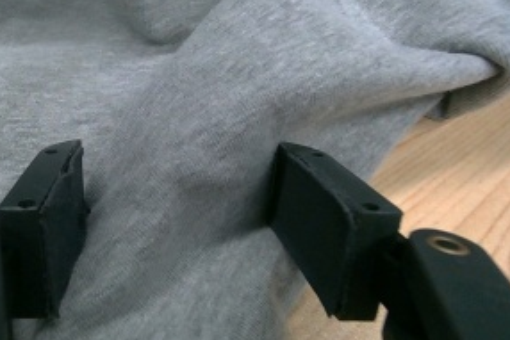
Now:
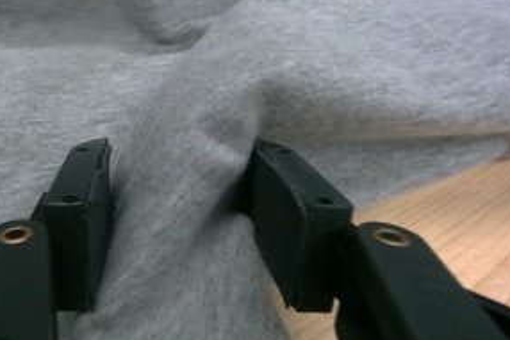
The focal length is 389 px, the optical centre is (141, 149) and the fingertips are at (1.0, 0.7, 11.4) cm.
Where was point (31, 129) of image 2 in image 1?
[9, 127]
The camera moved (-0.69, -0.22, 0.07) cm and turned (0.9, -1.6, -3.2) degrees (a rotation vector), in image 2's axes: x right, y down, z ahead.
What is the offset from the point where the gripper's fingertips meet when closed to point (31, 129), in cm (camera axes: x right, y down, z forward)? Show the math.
In image 1: (9, 127)
Lens distortion: small
With the camera's turn undone = (9, 127) rotated by (-0.9, 1.6, 3.2) degrees = (22, 126)
Parallax in x = 22 - 31 = -9 px, too small to triangulate
Depth by eye: about 10.6 cm
Right of the camera = (x - centre x) * depth / focal length = (31 - 141) * 10.6 / 389 = -3.0 cm
Down from the camera = (y - centre y) * depth / focal length = (129 - 149) * 10.6 / 389 = -0.5 cm
Offset = (right, down, depth) - fingertips = (-3.0, -0.5, 10.6) - (1.0, 0.7, 11.4) = (-4.0, -1.2, -0.8) cm
Between the fingers? maybe
